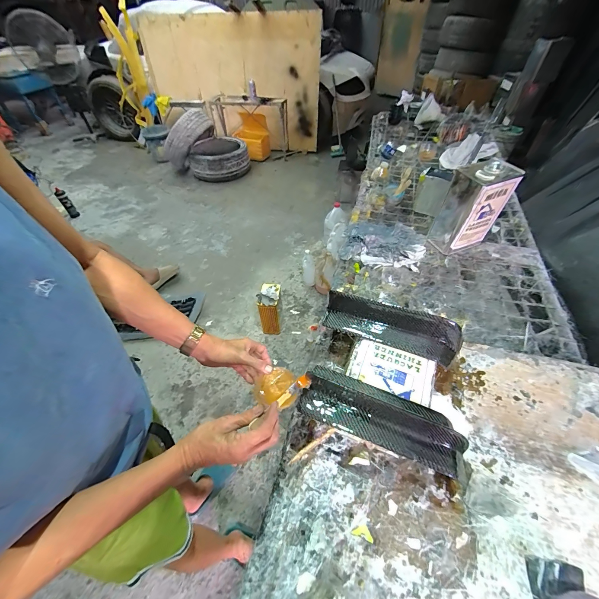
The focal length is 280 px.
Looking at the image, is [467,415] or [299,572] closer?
[299,572]

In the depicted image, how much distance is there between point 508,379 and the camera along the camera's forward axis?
606 mm

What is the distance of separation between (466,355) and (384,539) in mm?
420

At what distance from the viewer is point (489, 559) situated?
42.2 cm

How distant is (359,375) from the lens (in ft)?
1.69

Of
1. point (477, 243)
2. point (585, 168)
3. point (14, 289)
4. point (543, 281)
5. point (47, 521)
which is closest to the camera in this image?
point (14, 289)

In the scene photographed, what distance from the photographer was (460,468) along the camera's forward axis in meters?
0.42

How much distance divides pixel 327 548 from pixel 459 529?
0.708ft

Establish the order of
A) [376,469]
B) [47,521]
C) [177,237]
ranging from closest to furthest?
[47,521] → [376,469] → [177,237]

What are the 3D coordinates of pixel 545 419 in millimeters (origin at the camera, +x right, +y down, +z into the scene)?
(487, 238, 549)

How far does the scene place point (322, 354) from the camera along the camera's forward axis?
0.66m

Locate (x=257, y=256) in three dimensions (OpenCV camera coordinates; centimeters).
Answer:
(-31.3, -31.6, 205.6)

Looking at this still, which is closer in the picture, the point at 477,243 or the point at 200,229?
the point at 477,243

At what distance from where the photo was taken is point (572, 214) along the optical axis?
1482 millimetres

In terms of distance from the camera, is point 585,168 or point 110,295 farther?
point 585,168

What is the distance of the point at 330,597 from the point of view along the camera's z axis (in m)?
0.32

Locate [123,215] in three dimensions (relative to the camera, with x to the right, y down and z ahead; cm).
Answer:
(-151.8, -73.0, 239.4)

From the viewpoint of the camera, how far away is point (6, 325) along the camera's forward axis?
0.758 ft

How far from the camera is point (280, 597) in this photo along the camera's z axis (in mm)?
389

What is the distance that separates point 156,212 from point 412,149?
84.02 inches

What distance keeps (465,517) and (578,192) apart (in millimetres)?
1841

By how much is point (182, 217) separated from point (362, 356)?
7.743 ft

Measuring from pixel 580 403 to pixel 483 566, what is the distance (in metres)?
0.38
